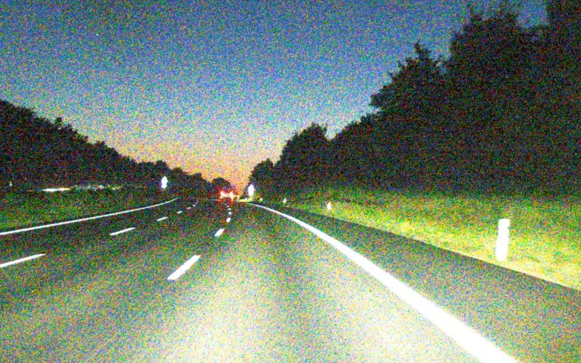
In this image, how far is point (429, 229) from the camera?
3693 centimetres

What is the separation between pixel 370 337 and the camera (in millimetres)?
10487

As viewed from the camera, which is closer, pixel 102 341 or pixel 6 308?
pixel 102 341

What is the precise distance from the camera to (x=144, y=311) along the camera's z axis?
1275 cm

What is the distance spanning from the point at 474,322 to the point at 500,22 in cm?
4238

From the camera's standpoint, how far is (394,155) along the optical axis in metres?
63.1

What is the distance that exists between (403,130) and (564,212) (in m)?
44.7

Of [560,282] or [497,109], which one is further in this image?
[497,109]

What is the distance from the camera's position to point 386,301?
14010 millimetres

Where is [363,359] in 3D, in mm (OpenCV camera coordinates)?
(691, 1589, 9133)

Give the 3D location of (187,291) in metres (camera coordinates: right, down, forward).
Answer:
(-1.61, 1.64, 15.25)

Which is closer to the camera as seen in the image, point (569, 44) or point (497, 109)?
point (569, 44)

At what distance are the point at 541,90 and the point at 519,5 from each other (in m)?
15.3

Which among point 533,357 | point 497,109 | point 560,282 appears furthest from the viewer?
point 497,109

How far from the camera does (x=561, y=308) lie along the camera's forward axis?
13203mm

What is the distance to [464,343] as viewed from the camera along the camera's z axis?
10000 millimetres

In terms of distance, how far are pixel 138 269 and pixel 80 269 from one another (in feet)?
3.66

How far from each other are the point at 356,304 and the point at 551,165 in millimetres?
21066

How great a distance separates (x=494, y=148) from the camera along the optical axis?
38391 millimetres

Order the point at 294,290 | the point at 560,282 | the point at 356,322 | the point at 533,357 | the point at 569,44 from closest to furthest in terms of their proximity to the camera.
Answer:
the point at 533,357
the point at 356,322
the point at 294,290
the point at 560,282
the point at 569,44

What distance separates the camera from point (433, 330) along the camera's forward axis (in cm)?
1109

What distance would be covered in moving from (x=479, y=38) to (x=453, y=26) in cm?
685

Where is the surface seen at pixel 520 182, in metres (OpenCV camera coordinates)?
(8.70, 0.04, 36.67)
